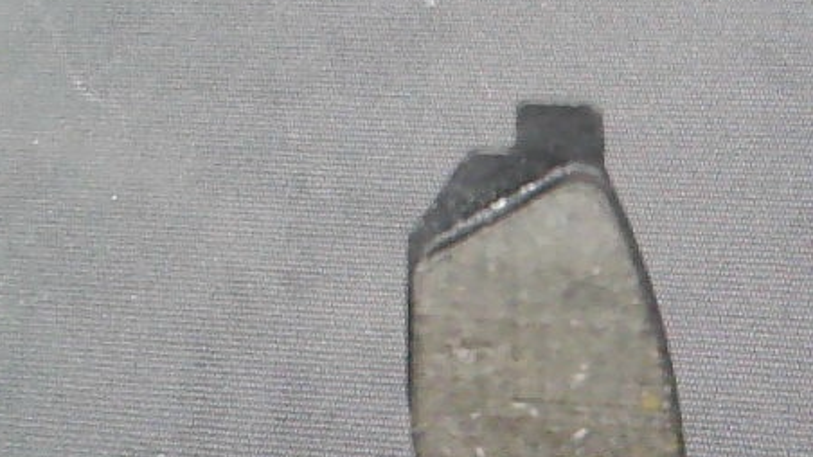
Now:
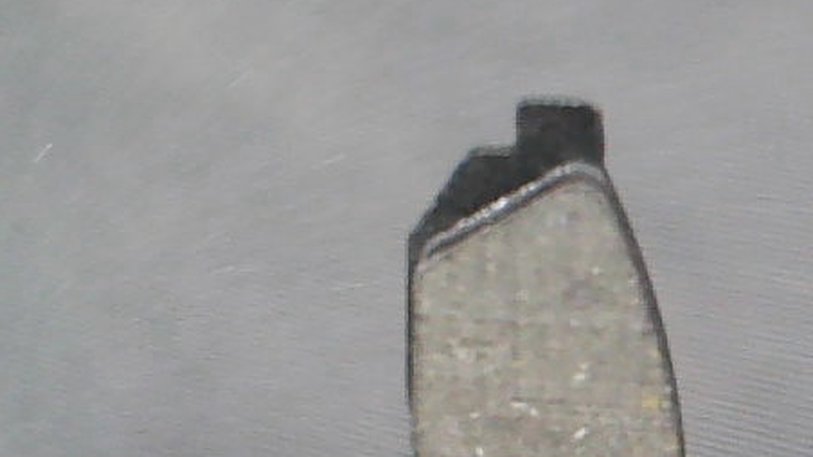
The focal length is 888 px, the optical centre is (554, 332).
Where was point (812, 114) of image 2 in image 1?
[484, 114]
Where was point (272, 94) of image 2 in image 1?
[53, 158]
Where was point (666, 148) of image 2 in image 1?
[377, 153]
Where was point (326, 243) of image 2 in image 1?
[105, 267]
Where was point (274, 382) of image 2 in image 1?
[65, 385]
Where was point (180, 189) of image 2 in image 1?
out of view
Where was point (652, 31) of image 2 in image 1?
[358, 71]
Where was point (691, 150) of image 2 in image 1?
[396, 152]
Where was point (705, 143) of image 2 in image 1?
[407, 145]
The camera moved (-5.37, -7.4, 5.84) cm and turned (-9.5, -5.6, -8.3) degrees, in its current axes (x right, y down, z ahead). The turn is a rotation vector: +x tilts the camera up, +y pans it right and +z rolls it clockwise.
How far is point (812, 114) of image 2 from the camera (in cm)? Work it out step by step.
Same point in image 1: (484, 114)
Lens distortion: small
Without the rotation = (484, 114) rotated by (9.5, 5.6, 8.3) degrees = (614, -52)
Disparity in x = 614 - 812 = -198 px
Pixels from centre = 614 - 554 = 60 px
Depth = (focal length * move right - pixels from centre * move ahead) / disparity = (888 * (-5.37) - 60 * 5.84) / (-198) = (-4768.56 - 350.4) / (-198) = -5118.96 / (-198) = 25.9 cm
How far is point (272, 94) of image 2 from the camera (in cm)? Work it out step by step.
Same point in image 1: (53, 158)
Lens distortion: small
Without the rotation = (53, 158) rotated by (9.5, 5.6, 8.3) degrees = (179, -55)
Disparity in y = -55 - 94 = -149 px
Pixels from centre = -55 - 332 = -387 px
Depth = (focal length * move down - pixels from centre * move ahead) / disparity = (888 * (-7.4) - (-387) * 5.84) / (-149) = (-6571.2 - (-2260.08)) / (-149) = -4311.12 / (-149) = 28.9 cm
